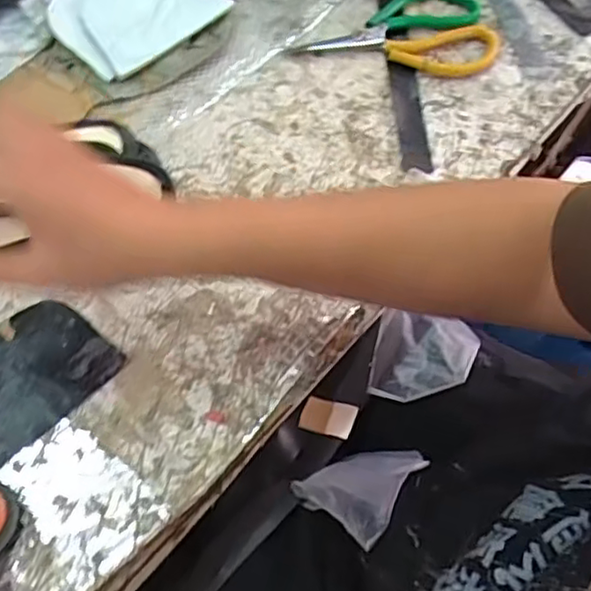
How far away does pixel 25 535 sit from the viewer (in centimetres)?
37.7

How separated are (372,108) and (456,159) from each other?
8.3 cm

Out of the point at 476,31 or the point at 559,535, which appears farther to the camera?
the point at 476,31

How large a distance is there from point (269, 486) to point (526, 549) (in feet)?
0.633

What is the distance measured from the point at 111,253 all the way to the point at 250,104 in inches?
9.70

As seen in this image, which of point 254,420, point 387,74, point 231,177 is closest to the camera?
point 254,420

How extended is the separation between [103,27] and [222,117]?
129 mm

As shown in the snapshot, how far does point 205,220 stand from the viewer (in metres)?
0.346

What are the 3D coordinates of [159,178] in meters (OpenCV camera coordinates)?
(-0.099, -0.085, 0.463)

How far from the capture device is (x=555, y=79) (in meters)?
0.566

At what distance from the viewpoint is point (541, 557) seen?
36.4 cm

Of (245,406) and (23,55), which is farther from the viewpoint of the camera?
(23,55)

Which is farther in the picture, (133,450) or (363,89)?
(363,89)

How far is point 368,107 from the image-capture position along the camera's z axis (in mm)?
547

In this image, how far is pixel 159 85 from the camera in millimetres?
538

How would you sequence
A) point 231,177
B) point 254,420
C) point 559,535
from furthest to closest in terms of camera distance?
point 231,177, point 254,420, point 559,535

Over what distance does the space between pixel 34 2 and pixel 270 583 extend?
1.675 feet

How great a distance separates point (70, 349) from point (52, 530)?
11.4 centimetres

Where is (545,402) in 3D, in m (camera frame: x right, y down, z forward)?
(0.188, 0.081, 0.502)

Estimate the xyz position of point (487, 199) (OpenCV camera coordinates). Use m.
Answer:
(0.108, -0.054, 0.370)

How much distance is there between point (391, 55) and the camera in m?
0.577

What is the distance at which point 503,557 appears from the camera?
37.2 cm

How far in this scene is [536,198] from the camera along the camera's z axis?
37.3 cm
